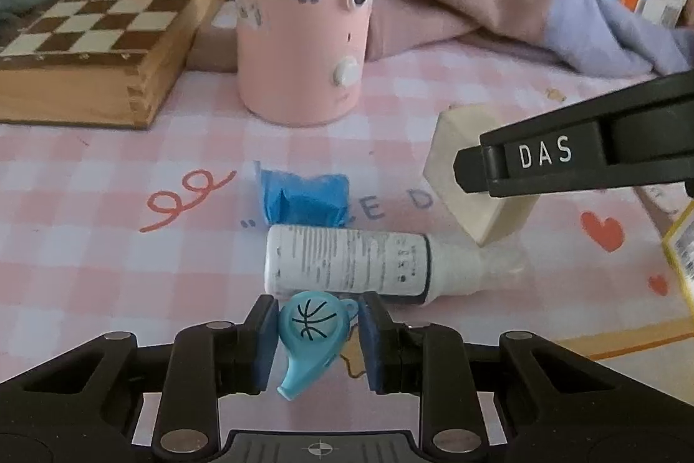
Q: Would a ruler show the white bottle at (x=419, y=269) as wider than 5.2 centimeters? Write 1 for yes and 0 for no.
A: 0
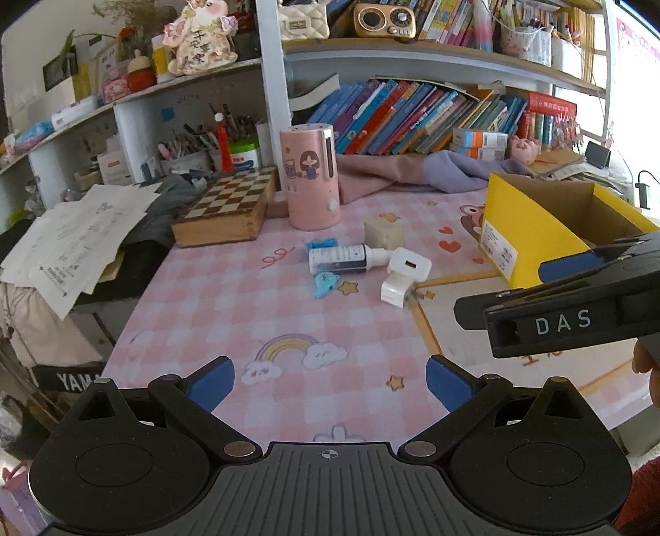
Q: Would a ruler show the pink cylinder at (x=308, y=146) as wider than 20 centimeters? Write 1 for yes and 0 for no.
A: 0
